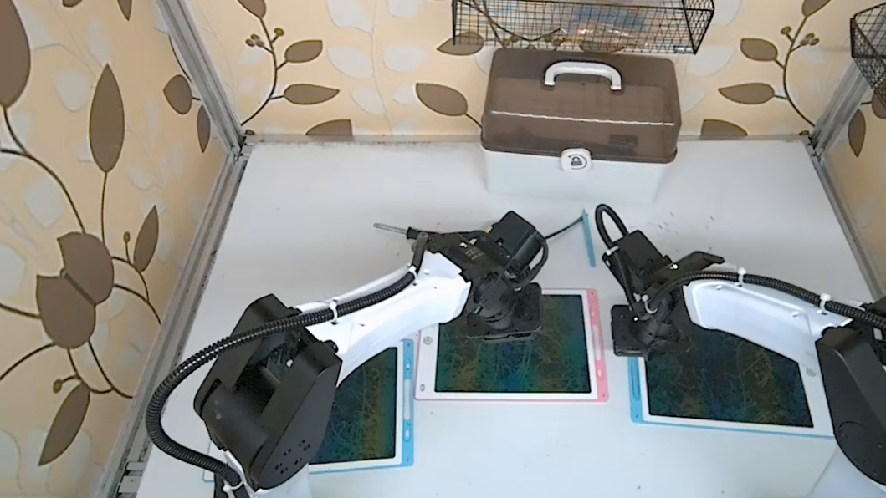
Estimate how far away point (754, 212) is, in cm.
111.7
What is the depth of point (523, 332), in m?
0.780
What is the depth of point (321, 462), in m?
0.850
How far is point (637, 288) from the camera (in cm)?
74.8
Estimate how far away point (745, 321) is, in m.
0.601
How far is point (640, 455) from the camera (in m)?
0.855
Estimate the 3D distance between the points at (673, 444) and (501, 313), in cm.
34.8
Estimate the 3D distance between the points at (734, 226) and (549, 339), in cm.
41.1
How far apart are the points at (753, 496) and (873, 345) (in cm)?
39.8
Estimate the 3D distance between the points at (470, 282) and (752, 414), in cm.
52.7
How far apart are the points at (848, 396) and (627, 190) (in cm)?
62.6
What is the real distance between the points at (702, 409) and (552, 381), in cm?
21.8
